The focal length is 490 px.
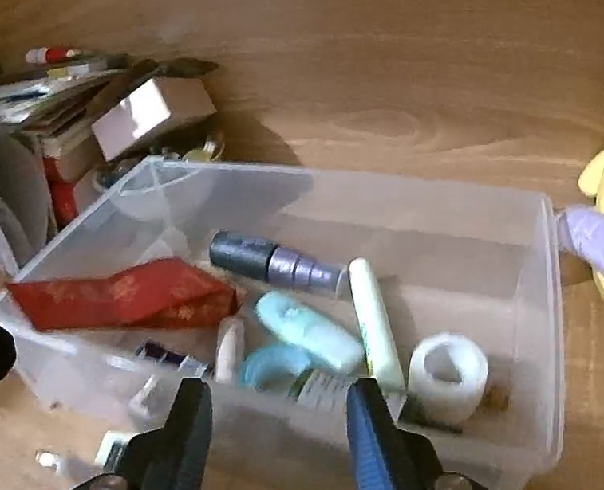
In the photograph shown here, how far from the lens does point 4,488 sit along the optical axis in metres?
0.207

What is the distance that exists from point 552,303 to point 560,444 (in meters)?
0.066

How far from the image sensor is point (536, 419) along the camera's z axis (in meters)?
0.151

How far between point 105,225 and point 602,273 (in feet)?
0.919

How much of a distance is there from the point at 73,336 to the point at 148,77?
0.695 ft

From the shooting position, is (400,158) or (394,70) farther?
(400,158)

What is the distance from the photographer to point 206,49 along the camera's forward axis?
0.376m

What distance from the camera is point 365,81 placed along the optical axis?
352 millimetres

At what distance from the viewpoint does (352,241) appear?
0.999 ft

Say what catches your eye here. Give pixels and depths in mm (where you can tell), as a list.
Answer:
- clear plastic bin (555, 303)
- dark purple tube (276, 259): 302 mm
- pale green tube (376, 327): 258 mm
- white roll (448, 374): 231 mm

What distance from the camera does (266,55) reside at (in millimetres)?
365

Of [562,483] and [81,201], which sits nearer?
[562,483]

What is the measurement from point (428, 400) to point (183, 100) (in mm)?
279

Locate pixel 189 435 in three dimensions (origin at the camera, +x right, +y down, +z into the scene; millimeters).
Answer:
(-22, 37, 89)

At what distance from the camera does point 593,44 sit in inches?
10.79

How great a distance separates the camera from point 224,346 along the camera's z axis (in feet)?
0.838

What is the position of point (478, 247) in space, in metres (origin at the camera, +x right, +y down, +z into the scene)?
(0.103, 0.001, 0.275)

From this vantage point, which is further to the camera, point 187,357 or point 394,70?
point 394,70
